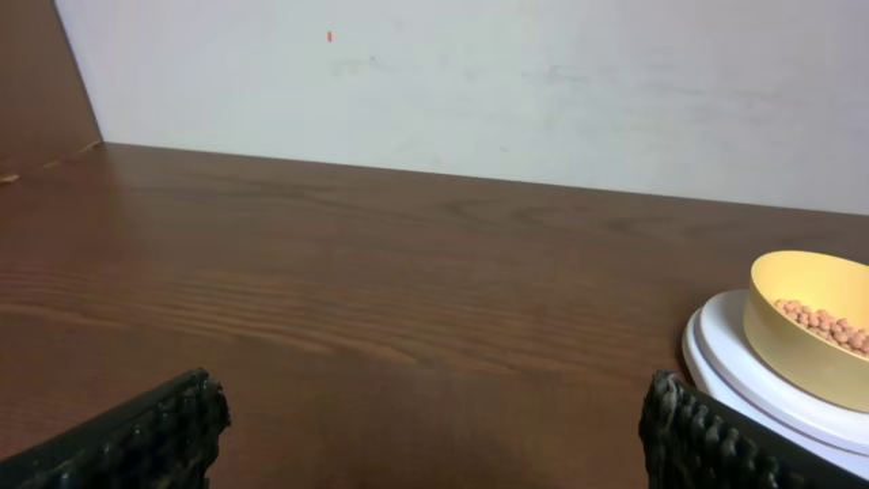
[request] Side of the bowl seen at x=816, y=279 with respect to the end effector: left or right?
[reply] From what I can see, right.
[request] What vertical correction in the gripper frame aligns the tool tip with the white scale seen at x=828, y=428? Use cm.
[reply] You'd move 13.4 cm down.
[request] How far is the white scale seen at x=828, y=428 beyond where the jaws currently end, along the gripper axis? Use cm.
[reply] Close to 11.0 cm.
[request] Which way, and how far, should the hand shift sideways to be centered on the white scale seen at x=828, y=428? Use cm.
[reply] It's 22.6 cm right.
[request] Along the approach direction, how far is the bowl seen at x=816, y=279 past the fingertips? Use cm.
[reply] Roughly 20.8 cm ahead of the tips.
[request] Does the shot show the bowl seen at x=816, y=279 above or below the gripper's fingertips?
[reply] The bowl seen at x=816, y=279 appears above the gripper's fingertips in the shot.
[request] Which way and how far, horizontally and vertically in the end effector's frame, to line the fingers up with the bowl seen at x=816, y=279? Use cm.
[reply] It's 27.9 cm right and 9.2 cm down in the gripper's frame.
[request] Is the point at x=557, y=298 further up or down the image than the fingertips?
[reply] The point at x=557, y=298 is further up in the image.
